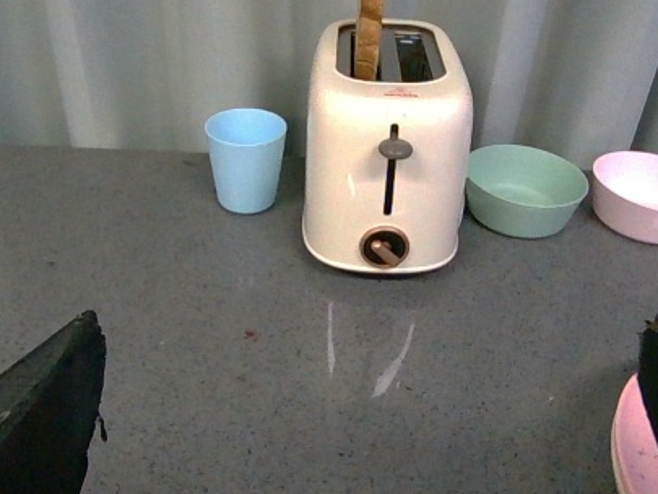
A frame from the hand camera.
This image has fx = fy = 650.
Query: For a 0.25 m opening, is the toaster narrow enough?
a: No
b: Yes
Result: b: Yes
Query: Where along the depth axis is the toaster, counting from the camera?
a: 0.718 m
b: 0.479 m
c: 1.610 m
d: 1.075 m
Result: b: 0.479 m
